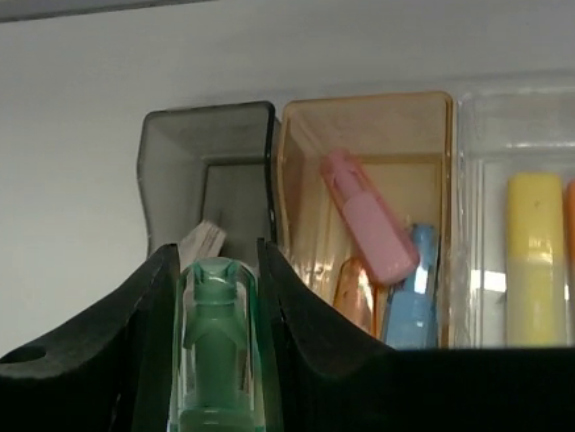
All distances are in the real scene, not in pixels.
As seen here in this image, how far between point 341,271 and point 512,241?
85 mm

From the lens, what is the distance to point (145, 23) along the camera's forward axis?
0.404 m

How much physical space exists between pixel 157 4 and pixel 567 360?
445 millimetres

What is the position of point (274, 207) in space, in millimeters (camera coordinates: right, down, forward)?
(-7, -4, 263)

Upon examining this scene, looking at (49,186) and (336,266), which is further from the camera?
(49,186)

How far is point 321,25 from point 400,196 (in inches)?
5.33

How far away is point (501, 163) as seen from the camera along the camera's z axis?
285mm

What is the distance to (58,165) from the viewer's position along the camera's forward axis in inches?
15.43

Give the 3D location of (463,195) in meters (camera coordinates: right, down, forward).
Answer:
(0.093, -0.011, 0.287)

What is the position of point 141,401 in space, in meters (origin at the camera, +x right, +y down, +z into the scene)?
(-0.024, 0.030, 0.085)

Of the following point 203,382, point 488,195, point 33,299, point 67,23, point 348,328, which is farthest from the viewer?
point 67,23

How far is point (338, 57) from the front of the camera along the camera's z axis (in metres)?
0.337

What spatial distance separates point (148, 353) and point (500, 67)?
0.278m

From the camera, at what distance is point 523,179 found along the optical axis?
0.263 meters

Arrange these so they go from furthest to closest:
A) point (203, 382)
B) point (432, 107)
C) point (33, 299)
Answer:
1. point (33, 299)
2. point (432, 107)
3. point (203, 382)

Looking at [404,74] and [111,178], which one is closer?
[404,74]

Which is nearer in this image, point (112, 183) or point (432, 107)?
point (432, 107)

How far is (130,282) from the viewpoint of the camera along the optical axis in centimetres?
10.9

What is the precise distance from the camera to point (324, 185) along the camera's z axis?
303mm

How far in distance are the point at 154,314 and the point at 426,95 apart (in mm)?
184

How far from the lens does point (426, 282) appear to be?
0.879 feet

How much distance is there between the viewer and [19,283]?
373 millimetres

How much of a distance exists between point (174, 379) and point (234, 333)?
0.059 ft
